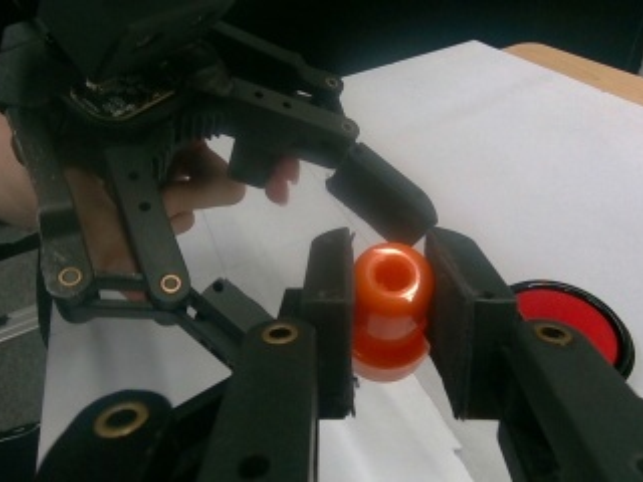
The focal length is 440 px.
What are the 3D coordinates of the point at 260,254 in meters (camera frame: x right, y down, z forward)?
(-0.041, 0.009, 0.299)

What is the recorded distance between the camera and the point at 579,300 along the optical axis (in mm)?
215

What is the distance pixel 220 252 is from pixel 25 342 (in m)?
1.215

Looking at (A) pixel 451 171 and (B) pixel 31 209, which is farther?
(A) pixel 451 171

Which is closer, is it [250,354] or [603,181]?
[250,354]

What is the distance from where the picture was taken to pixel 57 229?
0.108 metres

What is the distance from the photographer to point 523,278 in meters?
0.247

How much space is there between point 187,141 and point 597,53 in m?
1.337

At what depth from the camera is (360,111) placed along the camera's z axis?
1.427 ft

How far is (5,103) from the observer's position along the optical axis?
0.119 m

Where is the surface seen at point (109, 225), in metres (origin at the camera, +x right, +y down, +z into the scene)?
(-0.059, -0.004, 0.126)

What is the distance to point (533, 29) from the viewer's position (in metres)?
0.935

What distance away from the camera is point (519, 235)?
273 mm

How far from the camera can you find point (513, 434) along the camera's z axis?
0.067m

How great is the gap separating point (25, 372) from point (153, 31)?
1324 millimetres

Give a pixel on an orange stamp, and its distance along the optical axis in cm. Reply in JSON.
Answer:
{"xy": [388, 302], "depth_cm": 8.6}

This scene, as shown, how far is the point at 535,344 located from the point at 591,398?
0.040 ft

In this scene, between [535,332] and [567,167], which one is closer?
[535,332]
